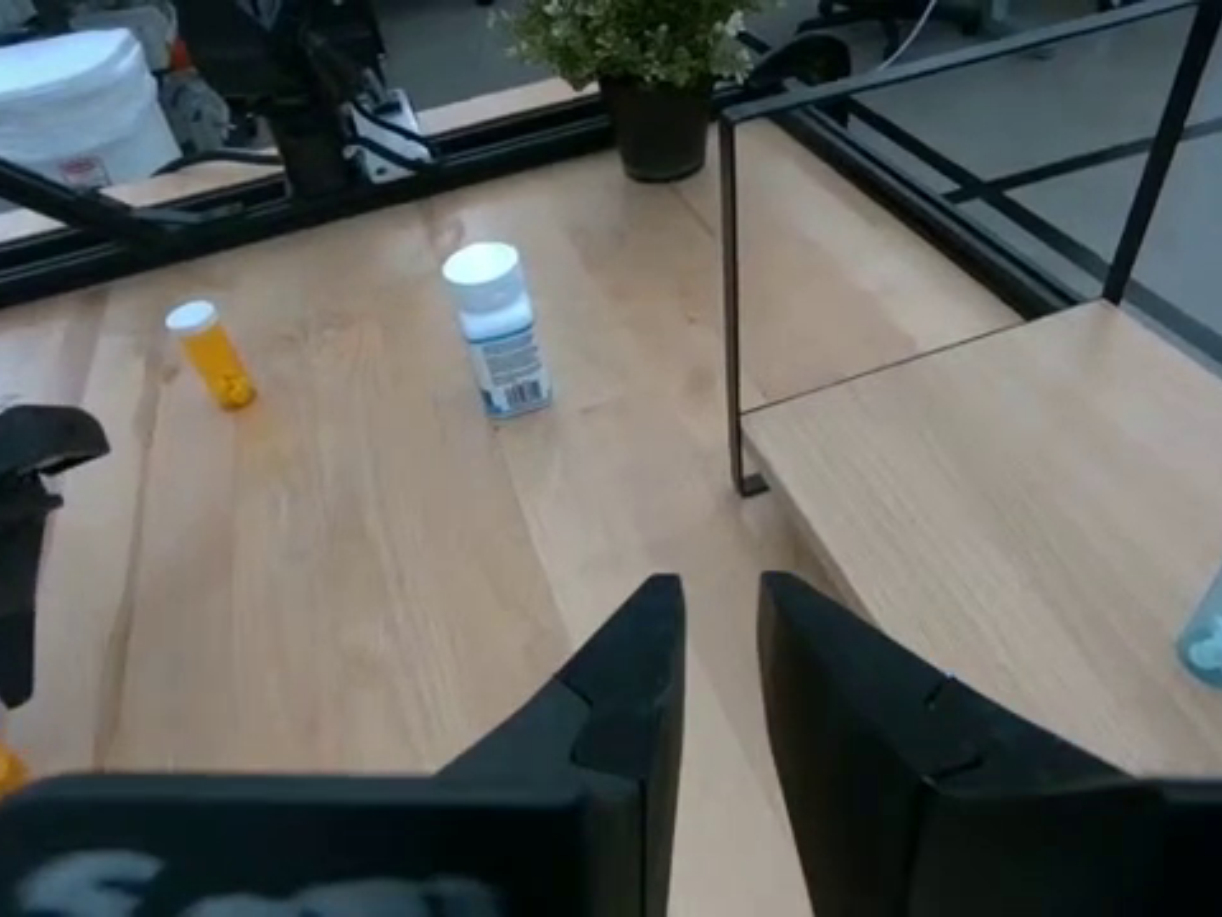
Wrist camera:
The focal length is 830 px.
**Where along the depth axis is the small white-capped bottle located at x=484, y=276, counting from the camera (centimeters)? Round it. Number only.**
40

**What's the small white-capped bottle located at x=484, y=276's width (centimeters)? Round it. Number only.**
4

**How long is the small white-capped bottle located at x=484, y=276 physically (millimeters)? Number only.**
90

